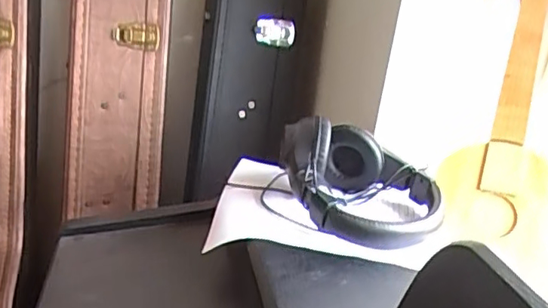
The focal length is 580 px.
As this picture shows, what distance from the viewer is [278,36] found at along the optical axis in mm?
1121

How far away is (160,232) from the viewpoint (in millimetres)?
705

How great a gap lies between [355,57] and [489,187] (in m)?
0.622

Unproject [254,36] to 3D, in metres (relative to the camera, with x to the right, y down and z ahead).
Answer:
(-0.036, -0.217, 1.077)

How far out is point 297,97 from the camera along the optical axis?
47.16 inches

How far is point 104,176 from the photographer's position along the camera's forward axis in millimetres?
1021

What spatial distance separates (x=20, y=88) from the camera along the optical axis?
0.998 metres

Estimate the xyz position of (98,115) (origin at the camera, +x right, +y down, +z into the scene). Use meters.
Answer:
(-0.305, -0.066, 1.012)

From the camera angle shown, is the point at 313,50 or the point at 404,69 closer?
the point at 404,69

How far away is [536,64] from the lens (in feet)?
2.405

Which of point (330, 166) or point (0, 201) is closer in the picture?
point (330, 166)

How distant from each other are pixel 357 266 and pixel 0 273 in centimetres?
68.3

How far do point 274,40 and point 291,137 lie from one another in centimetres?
50.8

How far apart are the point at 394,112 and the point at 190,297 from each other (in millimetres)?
418

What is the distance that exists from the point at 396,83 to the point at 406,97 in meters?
0.033

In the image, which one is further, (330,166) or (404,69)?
(404,69)

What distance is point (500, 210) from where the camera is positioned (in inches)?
27.02

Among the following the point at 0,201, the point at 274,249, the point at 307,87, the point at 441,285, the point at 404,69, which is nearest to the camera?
the point at 441,285

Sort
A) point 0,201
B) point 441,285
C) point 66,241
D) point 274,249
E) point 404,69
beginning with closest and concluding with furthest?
point 441,285
point 274,249
point 66,241
point 404,69
point 0,201

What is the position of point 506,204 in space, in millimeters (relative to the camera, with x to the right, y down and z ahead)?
(275, 60, 687)

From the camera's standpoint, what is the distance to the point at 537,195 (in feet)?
2.220

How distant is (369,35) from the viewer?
1.223m

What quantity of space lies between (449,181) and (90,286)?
0.427m
